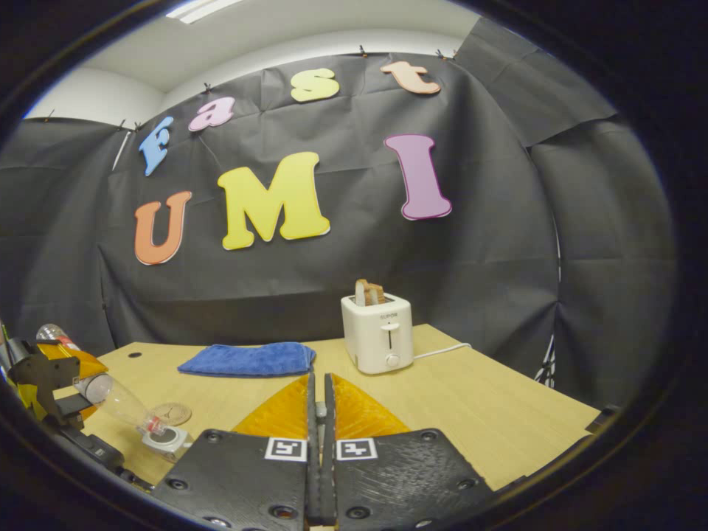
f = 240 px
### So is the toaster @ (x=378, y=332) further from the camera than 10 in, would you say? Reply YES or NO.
YES.

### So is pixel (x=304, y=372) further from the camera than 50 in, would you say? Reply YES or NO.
NO.

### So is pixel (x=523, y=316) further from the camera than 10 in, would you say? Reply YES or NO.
YES.

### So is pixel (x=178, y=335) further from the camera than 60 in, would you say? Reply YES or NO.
NO.

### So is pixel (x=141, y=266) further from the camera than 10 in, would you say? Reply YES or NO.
YES.

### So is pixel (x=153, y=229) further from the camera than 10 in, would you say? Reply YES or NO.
YES.

